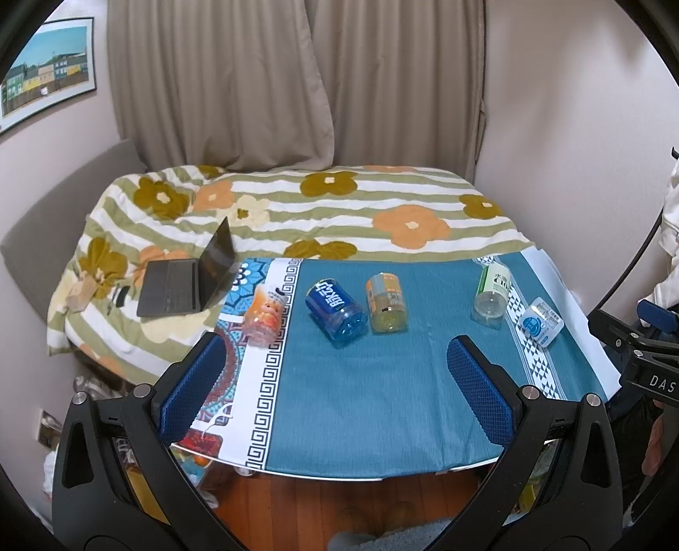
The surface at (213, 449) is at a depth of 26 centimeters.
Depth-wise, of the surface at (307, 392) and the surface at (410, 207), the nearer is the surface at (307, 392).
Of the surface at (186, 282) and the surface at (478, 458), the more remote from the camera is the surface at (186, 282).
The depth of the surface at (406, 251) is 85 centimeters.
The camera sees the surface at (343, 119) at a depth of 129 centimeters.
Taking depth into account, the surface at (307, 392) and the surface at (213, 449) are 16 centimeters apart.
